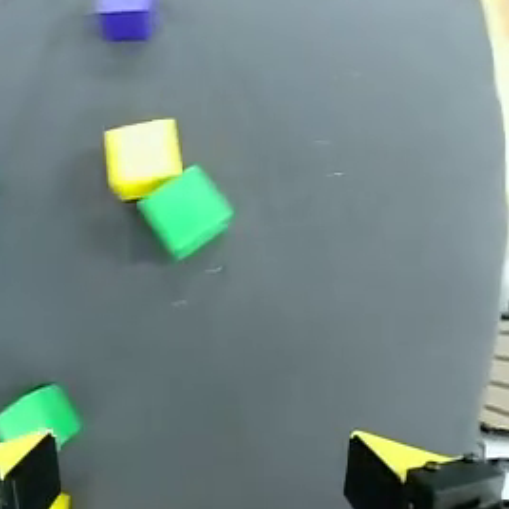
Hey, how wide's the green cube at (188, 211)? Looks like 35 mm.
